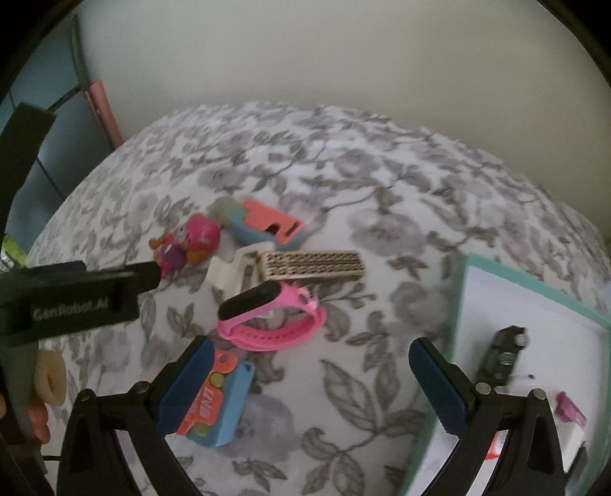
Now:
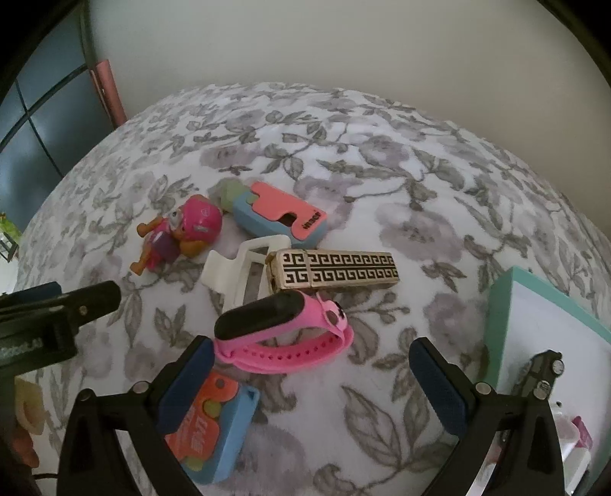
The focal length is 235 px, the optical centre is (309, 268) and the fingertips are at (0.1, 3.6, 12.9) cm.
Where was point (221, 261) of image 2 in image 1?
[221, 266]
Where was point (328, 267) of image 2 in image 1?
[303, 263]
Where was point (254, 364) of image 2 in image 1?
[249, 343]
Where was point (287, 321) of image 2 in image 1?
[268, 302]
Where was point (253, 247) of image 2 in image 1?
[246, 252]
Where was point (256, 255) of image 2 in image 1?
[249, 260]
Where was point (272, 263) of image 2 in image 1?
[259, 263]
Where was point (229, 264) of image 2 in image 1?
[227, 267]
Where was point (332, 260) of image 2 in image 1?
[306, 257]
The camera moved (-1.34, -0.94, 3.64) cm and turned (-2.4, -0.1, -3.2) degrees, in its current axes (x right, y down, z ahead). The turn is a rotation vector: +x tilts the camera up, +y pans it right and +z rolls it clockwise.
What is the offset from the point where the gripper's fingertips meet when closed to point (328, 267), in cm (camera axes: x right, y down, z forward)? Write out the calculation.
Same point in image 1: (303, 263)
Lens distortion: small
With the camera's turn undone = (303, 263) rotated by (2.4, 0.1, 3.2) degrees = (304, 253)
Parallax in x = 304 - 328 = -24 px
Pixels from centre = 304 - 309 = -5 px
Depth = (focal length · move right - pixels from centre · move ahead) / parallax = (235 · (-1.34) - (-5) · 3.64) / (-24) = (-314.9 - (-18.2)) / (-24) = -296.7 / (-24) = 12.4 cm
Right of the camera = (x - centre x) · depth / focal length = (328 - 309) · 12.4 / 235 = 1.0 cm
Down from the camera = (y - centre y) · depth / focal length = (267 - 268) · 12.4 / 235 = -0.1 cm
Offset = (right, down, depth) - fingertips = (1.0, -0.1, 12.4) - (0.1, 3.6, 12.9) = (0.9, -3.7, -0.5) cm
Between the fingers? no
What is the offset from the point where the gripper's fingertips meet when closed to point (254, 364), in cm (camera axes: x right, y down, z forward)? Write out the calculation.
Same point in image 1: (249, 343)
Lens distortion: too large to triangulate
Depth ≈ 11.2 cm
Right of the camera ≈ -2.9 cm
Down from the camera ≈ 5.0 cm
Offset = (right, down, depth) - fingertips = (-2.9, 5.0, 11.2) - (0.1, 3.6, 12.9) = (-3.0, 1.4, -1.7) cm
Between the fingers? maybe
